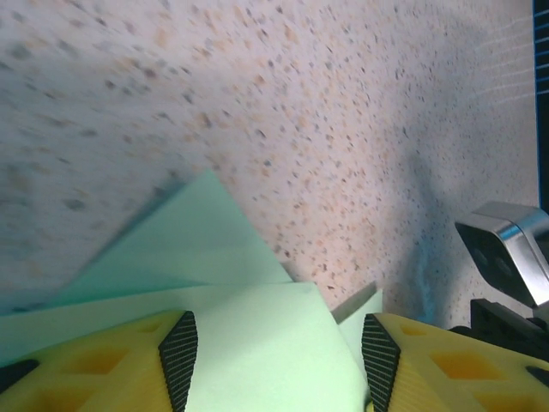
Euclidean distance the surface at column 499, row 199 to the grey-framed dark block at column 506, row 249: 21.8 cm
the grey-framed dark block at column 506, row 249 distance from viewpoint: 15.0 cm
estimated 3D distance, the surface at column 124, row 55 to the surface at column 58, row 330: 7.1 cm
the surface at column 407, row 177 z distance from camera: 19.6 cm
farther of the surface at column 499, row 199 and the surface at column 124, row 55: the surface at column 499, row 199
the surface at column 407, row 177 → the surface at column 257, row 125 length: 11.4 cm
